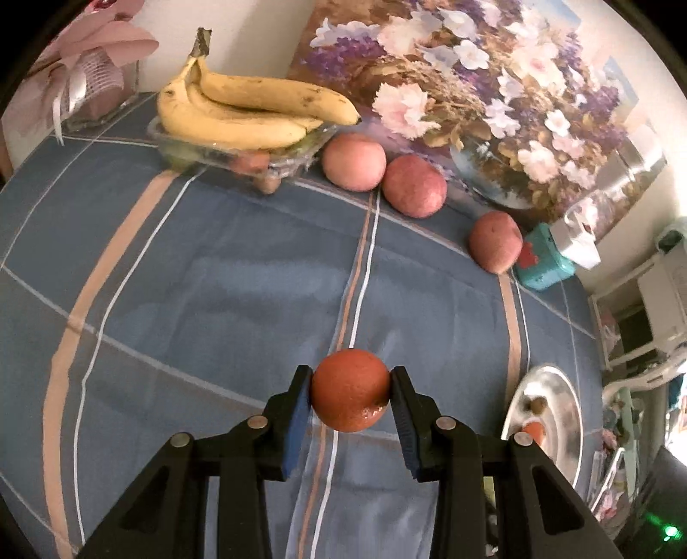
- distance camera to the point at <499, 130>: 9.3 inches
- the point at <294, 389> depth (from camera): 3.7 inches
- camera range to the point at <413, 192>: 10.3 inches
